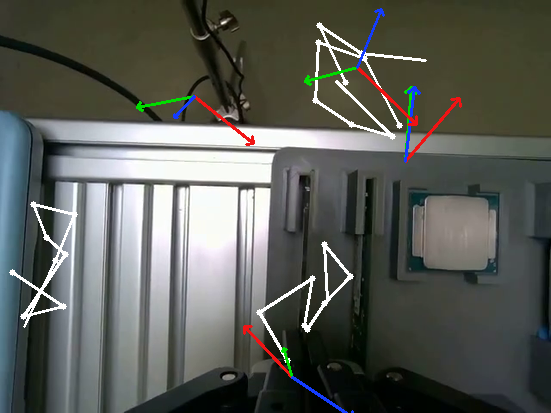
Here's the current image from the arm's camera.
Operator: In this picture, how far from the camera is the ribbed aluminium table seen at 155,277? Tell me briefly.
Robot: Close to 20.6 cm.
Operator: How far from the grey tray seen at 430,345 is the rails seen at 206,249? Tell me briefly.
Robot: Around 14.6 cm.
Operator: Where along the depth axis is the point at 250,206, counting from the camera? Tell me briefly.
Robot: Roughly 21.1 cm.
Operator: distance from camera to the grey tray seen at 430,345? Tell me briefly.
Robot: Estimated at 20.1 cm.
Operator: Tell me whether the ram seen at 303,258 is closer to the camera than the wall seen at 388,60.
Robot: yep
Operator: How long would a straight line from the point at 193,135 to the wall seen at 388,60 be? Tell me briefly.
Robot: Approximately 107.8 cm.
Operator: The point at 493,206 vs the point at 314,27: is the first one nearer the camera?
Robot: yep
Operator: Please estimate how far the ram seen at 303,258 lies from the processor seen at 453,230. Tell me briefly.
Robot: Just about 8.6 cm.
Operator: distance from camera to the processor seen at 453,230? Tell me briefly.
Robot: Estimated at 19.0 cm.
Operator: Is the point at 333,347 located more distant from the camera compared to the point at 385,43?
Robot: nope
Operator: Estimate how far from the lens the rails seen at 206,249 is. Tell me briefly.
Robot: Maybe 20.8 cm.
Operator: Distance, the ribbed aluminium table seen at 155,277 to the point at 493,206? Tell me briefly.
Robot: Close to 20.3 cm.
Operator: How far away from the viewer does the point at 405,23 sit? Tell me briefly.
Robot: Around 110.7 cm.
